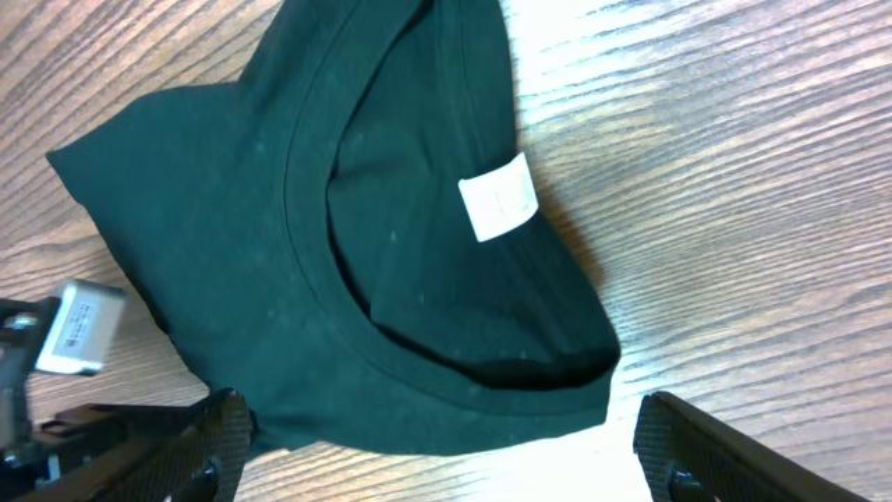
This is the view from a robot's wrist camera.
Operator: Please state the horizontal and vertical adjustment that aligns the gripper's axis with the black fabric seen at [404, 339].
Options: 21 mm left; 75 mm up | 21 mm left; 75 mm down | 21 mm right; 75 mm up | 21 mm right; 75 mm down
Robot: 21 mm left; 75 mm down
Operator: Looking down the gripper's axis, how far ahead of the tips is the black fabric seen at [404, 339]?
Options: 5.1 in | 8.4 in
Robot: 5.1 in
